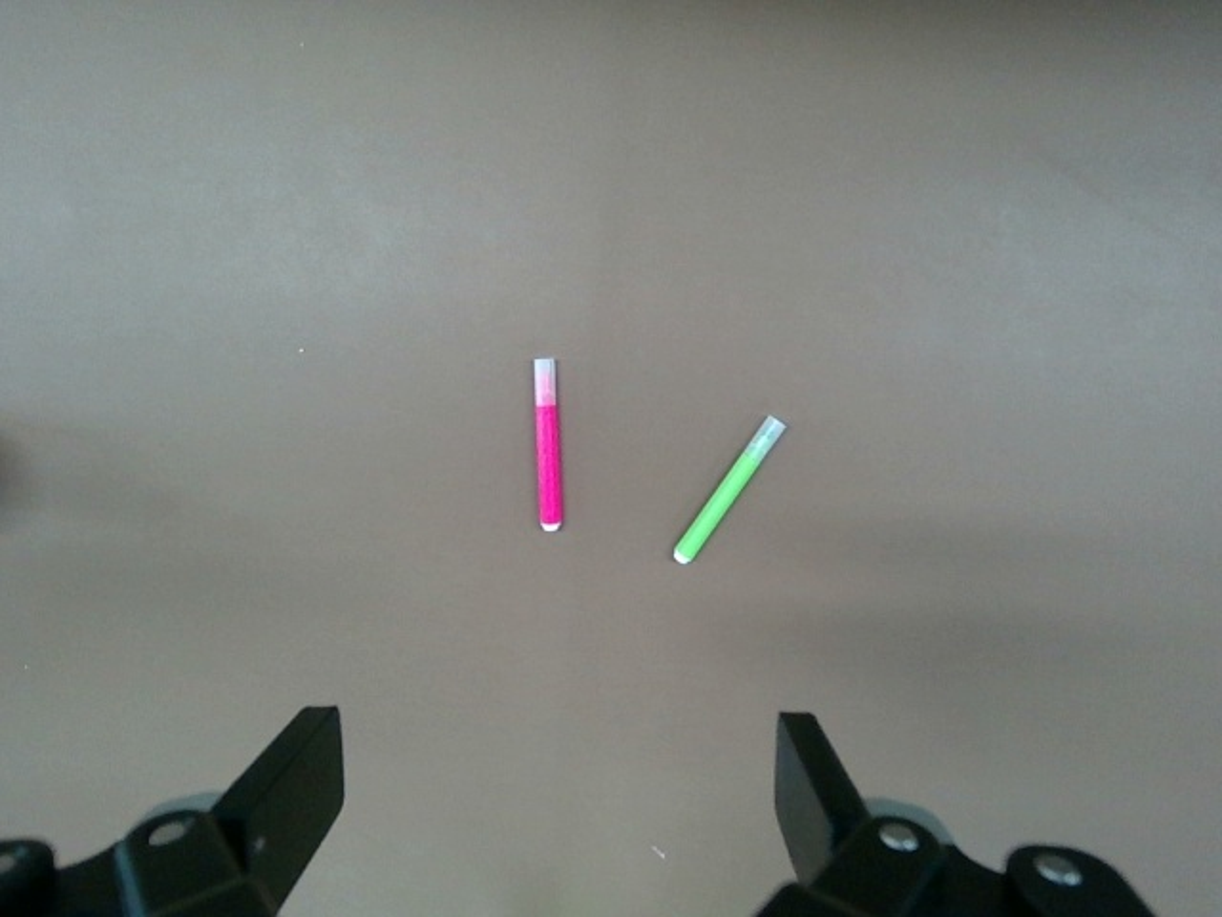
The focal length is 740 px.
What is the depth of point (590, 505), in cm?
58.0
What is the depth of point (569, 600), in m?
0.59
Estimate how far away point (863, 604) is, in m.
0.58
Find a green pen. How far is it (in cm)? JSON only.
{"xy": [770, 430], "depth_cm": 56.1}
